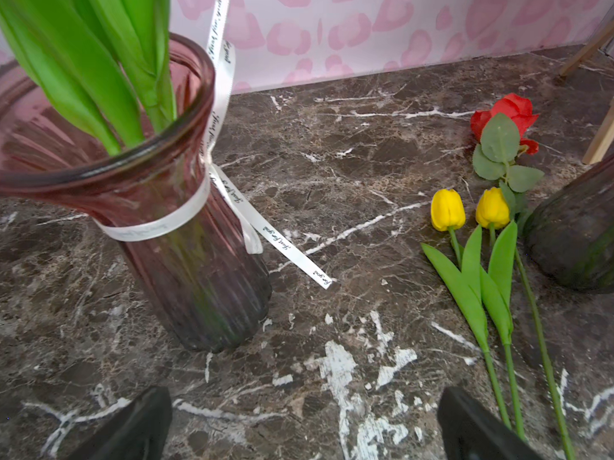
* **gripper advance to level with the flower at x=447, y=202:** 23.7 cm.
